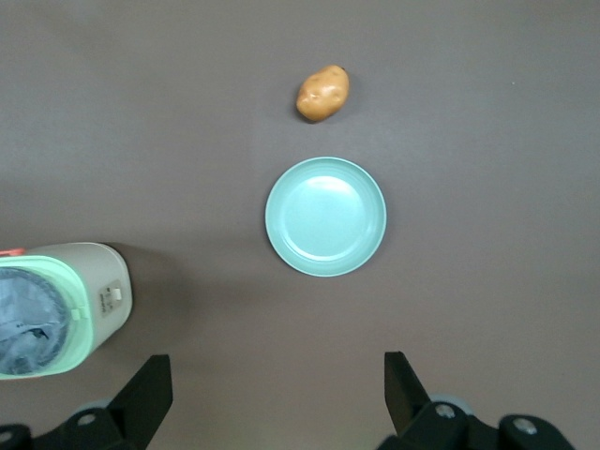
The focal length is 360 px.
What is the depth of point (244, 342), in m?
0.64
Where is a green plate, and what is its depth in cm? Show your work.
Position in the image: (325, 205)
Edges: (265, 216), (385, 216)
Size in pixels = 385 - 265 = 120 px
Physical size ≈ 19.8 cm
Distance = focal length · physical size / size in pixels = 360 · 19.8 / 120 = 59.4 cm
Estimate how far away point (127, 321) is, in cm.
63.1
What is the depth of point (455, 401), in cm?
66.3
